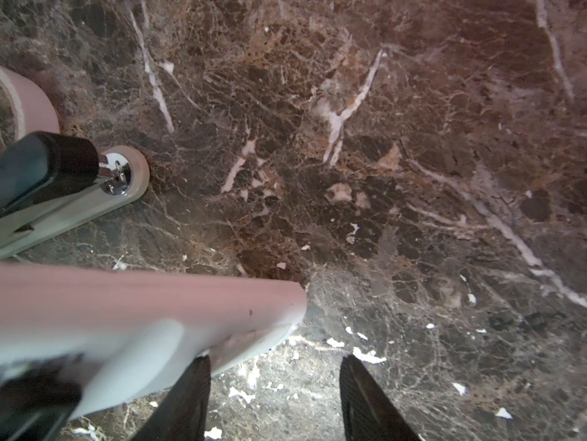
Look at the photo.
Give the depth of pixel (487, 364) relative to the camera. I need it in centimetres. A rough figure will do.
It's 16 centimetres away.

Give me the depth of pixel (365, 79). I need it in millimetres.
Maybe 160 millimetres.

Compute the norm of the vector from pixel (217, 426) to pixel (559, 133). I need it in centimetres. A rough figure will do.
Estimated: 28 centimetres.

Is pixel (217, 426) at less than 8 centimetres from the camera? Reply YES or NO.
NO

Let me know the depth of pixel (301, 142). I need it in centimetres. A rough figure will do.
That's 16 centimetres.

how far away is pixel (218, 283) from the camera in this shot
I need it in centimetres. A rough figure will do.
It's 9 centimetres away.

